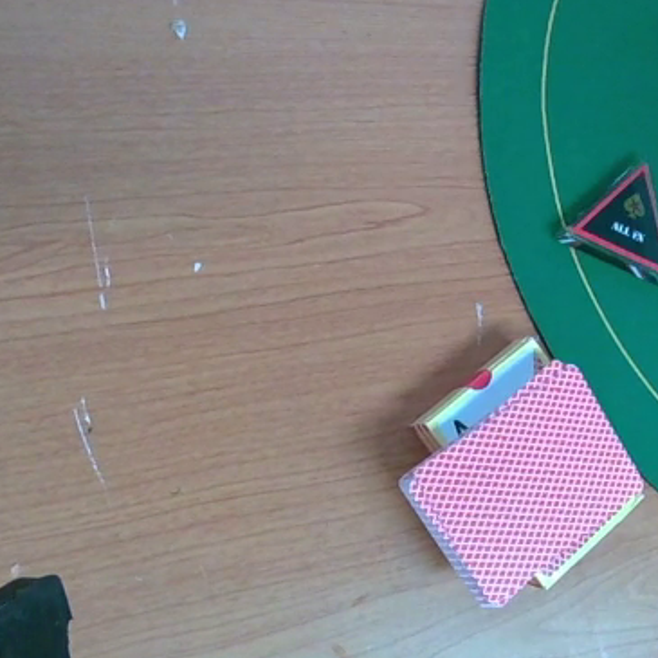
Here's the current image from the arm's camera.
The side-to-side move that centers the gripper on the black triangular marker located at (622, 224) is one hundred twelve millimetres to the right.
